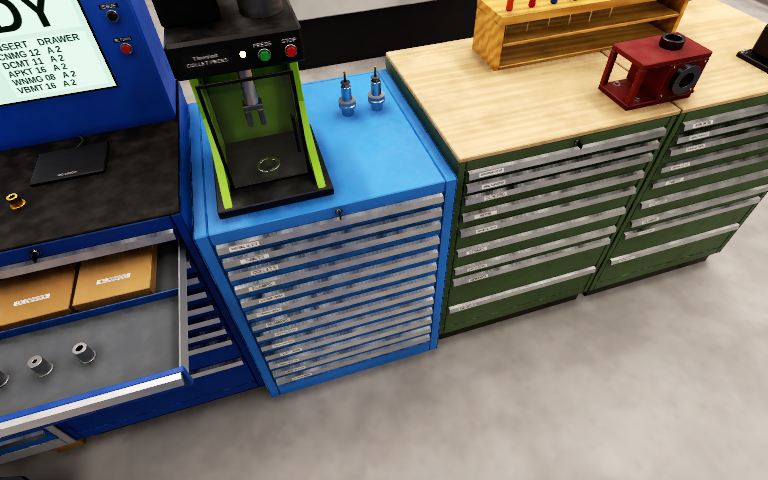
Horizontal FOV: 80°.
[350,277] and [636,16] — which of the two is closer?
[350,277]

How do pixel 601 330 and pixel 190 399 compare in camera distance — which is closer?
pixel 190 399

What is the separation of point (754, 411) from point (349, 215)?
1.98m

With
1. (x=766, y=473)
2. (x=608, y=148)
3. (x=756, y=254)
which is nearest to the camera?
(x=608, y=148)

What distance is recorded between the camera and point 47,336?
1161 millimetres

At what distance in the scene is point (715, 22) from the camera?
198.4 cm

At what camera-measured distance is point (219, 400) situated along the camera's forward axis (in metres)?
2.06

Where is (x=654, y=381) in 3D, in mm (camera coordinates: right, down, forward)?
(1231, 644, 2071)

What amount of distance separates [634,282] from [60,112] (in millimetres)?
2639

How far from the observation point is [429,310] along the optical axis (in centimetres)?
191.2

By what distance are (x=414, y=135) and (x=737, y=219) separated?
5.883 feet

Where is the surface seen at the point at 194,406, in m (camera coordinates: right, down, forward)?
(-0.852, 0.749, 2.047)

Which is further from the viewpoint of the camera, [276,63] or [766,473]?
[766,473]

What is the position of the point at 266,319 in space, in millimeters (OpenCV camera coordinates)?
(-423, 286, 1639)

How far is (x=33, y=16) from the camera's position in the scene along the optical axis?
48.72 inches

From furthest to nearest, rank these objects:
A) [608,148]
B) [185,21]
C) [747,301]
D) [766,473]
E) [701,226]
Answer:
[747,301], [701,226], [766,473], [608,148], [185,21]

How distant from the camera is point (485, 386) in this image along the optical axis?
207.6 centimetres

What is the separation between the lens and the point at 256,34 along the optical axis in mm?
1077

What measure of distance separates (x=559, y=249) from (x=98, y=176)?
1.71m

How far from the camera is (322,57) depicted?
4092mm

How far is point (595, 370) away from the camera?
211.4 centimetres

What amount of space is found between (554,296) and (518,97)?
3.496 ft

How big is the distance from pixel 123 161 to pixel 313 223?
1.979 feet
